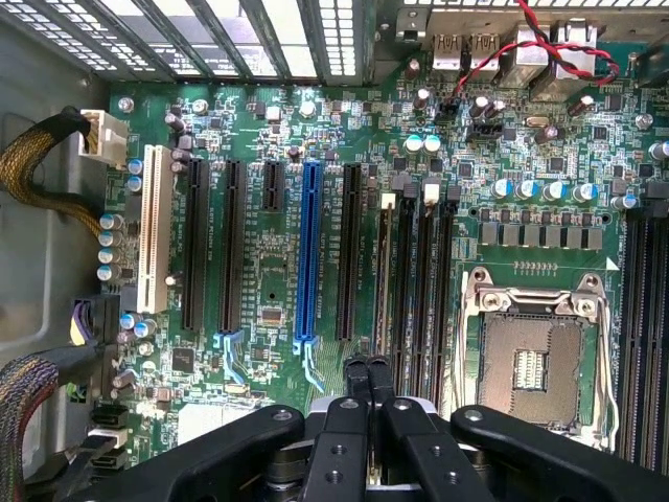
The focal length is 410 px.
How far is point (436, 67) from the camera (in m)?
0.195
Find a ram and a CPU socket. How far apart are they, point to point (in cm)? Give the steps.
Ram: at (383, 273), depth ~ 21.1 cm
CPU socket: at (534, 355), depth ~ 20.8 cm
Gap in the image plane ~ 8.8 cm
Depth gap = 21.1 - 20.8 = 0.3 cm
Distance = sqrt(gap in the image plane**2 + depth gap**2) = sqrt(8.8**2 + 0.3**2) = 8.8 cm
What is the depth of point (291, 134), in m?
0.217
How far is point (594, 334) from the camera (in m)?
0.206
